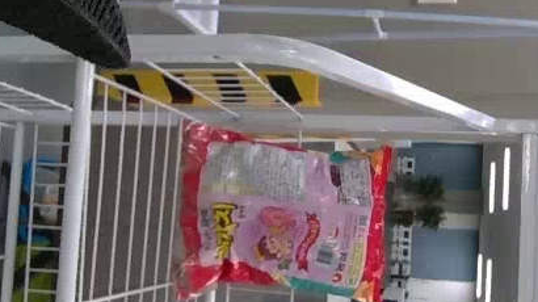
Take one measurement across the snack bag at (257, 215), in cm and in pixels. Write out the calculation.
Actual size ≈ 20.6 cm
Opposite edges: (180, 211), (383, 223)
Size in pixels = √((383 - 180)² + (223 - 211)²) = 203 px
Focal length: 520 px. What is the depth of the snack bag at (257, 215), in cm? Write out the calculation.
Distance = focal length × actual size / size in pixels = 520 × 20.6 / 203 = 52.8 cm
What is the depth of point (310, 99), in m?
1.657
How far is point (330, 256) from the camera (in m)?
0.518
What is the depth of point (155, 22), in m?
1.771
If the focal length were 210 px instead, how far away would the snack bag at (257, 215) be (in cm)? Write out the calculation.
Distance = focal length × actual size / size in pixels = 210 × 20.6 / 203 = 21.3 cm
